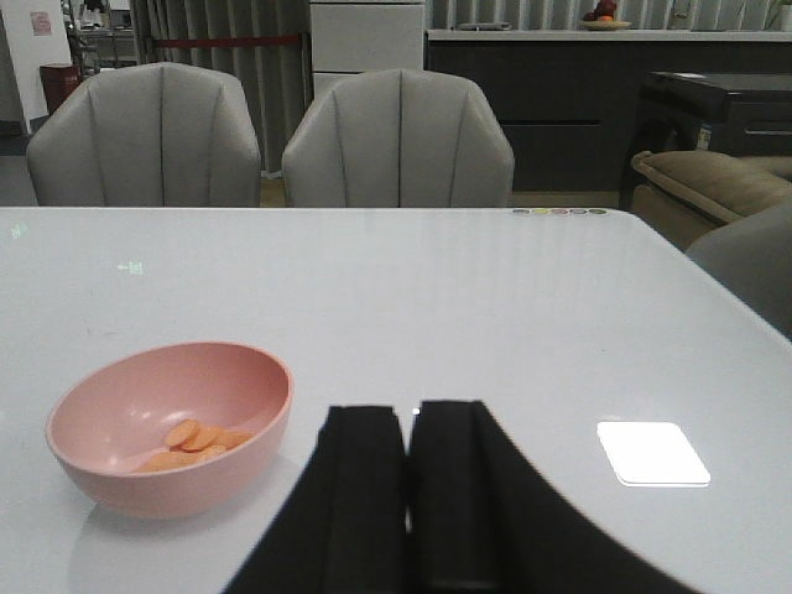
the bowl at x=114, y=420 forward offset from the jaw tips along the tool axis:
231 mm
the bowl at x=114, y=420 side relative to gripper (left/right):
left
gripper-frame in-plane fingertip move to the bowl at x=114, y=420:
left 179 mm and down 145 mm
